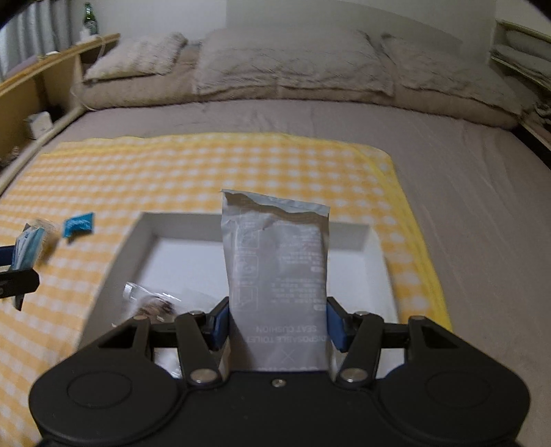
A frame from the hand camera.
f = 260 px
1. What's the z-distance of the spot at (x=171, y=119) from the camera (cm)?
Depth: 65.5 cm.
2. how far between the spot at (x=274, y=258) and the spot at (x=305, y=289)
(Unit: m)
roughly 0.022 m
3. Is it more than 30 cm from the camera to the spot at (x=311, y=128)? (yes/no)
Yes
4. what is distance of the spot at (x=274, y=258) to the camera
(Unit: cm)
Roughly 12.8 cm.
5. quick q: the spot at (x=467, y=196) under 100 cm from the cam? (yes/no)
Yes
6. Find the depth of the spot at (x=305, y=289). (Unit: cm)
Roughly 12.3 cm from the viewpoint.
